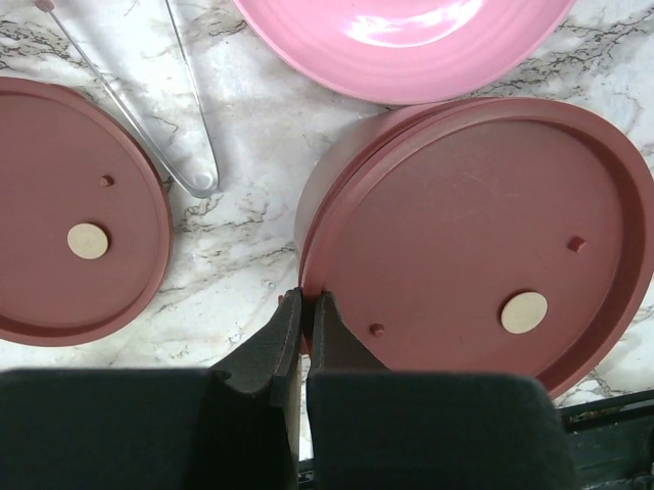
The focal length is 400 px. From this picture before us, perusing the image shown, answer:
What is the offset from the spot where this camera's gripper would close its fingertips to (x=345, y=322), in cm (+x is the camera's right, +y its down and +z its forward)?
(1.3, 1.0, 1.2)

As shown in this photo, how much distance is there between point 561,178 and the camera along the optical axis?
15.4 centimetres

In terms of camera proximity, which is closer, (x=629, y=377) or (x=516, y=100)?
(x=516, y=100)

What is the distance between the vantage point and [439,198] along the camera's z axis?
5.81 inches

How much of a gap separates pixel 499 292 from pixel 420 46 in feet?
0.458

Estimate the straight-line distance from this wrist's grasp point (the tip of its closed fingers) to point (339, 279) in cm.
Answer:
1.3

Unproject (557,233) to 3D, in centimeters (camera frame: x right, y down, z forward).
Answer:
(9.4, -0.7, 16.5)

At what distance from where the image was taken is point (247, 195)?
23.6 cm

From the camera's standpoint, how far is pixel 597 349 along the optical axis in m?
0.177

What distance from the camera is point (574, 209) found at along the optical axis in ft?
0.530

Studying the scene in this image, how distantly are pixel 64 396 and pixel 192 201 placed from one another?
21.3 cm

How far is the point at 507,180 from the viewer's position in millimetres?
150

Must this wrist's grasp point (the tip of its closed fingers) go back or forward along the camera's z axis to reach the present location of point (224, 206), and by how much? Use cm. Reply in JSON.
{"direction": "forward", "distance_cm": 8.7}

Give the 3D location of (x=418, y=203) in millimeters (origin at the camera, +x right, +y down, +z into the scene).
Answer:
(32, -17, 147)

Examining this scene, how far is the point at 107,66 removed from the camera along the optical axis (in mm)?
206

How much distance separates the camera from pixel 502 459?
2.9cm

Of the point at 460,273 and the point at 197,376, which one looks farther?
the point at 460,273

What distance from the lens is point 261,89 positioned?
0.718ft

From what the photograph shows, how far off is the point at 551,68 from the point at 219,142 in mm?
200

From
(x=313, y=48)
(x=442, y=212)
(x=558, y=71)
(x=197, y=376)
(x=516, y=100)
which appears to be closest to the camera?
(x=197, y=376)

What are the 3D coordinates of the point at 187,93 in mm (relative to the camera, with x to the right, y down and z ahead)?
(-77, -84, 215)

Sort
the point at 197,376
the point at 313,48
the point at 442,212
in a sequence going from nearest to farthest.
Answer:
the point at 197,376 → the point at 442,212 → the point at 313,48

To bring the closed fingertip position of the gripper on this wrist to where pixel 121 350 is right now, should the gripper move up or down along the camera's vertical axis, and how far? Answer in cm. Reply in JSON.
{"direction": "down", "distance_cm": 4.6}

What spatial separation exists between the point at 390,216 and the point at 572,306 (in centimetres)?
10.2

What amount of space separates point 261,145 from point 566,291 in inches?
6.79

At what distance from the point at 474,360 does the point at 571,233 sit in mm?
70

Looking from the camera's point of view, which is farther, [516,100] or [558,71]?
[558,71]
